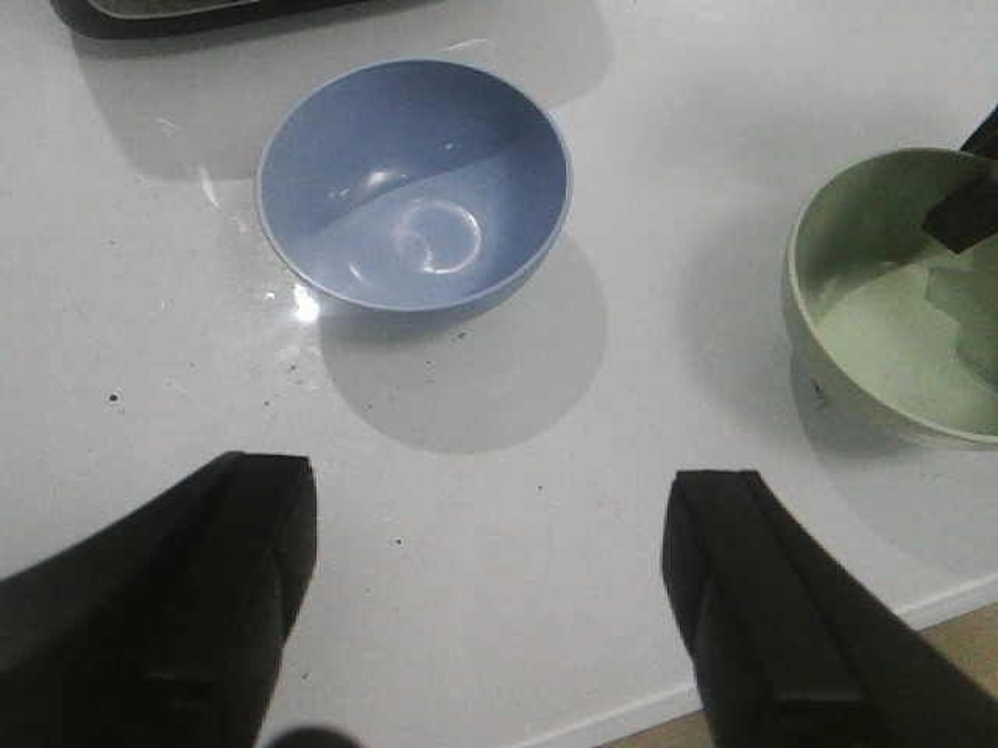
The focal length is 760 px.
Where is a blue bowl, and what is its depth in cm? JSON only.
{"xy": [414, 186], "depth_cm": 38.4}
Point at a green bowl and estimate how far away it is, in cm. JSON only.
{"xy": [889, 312], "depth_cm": 35.4}
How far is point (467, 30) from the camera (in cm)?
44.6
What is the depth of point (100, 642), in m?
0.072
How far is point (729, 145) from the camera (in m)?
0.407
